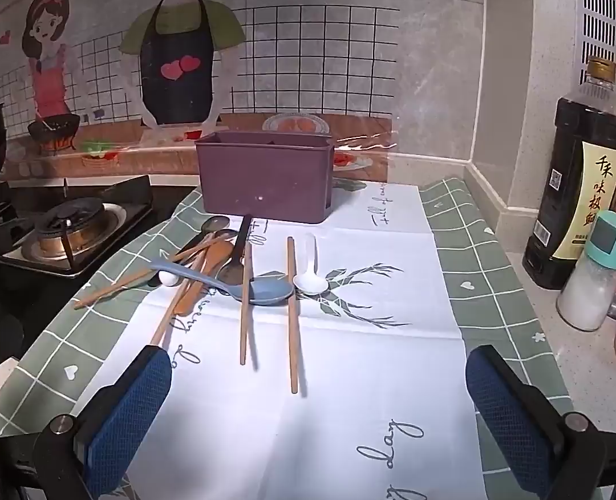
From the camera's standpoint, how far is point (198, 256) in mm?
389

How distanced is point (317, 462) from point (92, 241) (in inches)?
16.06

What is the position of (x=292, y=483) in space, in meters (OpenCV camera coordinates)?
(-0.011, 0.143, 0.180)

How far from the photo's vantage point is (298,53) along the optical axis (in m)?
0.52

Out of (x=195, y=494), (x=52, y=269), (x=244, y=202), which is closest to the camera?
(x=195, y=494)

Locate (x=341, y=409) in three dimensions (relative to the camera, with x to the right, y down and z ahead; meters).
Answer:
(0.023, 0.112, 0.229)

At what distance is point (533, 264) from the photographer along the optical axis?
358 millimetres

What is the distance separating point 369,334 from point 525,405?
0.743 feet

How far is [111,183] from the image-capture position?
0.65m

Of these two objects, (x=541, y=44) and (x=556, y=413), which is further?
(x=541, y=44)

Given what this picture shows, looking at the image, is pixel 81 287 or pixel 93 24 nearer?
pixel 81 287

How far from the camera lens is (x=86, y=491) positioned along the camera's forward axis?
4.5 cm

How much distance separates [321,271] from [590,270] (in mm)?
284

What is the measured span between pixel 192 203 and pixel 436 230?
0.35 metres

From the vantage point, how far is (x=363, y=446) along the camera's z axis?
203 millimetres

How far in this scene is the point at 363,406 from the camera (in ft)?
0.75

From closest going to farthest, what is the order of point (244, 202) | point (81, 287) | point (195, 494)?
1. point (195, 494)
2. point (81, 287)
3. point (244, 202)

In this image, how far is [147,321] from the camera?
0.978ft

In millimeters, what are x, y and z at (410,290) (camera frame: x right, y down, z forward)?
(104, 42, 347)

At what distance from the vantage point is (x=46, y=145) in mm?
688

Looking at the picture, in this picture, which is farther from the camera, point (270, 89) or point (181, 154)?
point (181, 154)

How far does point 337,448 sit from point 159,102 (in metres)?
0.66

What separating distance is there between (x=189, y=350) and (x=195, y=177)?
448 millimetres
